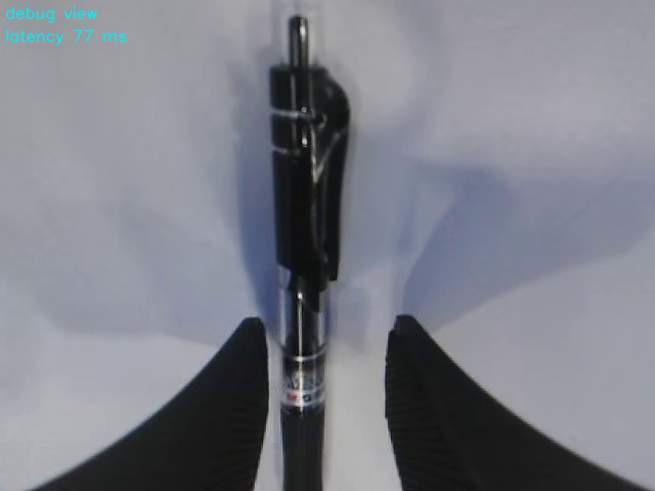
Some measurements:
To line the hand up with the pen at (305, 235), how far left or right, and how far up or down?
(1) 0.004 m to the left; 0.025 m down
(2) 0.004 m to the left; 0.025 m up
(2) 0.004 m to the left; 0.025 m up

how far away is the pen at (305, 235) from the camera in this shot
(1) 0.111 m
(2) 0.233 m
(1) 0.111 m

